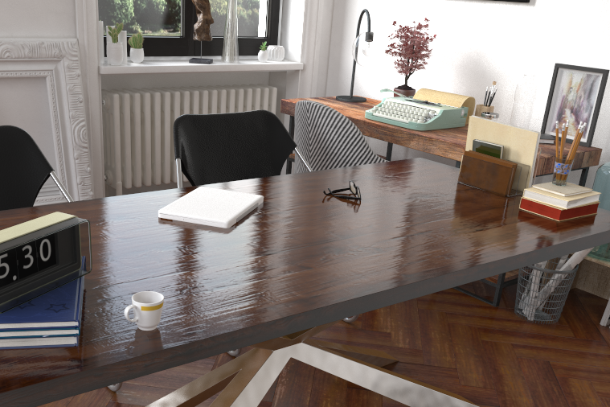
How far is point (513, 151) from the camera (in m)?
2.648
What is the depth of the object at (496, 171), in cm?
264.7
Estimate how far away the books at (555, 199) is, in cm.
241.3
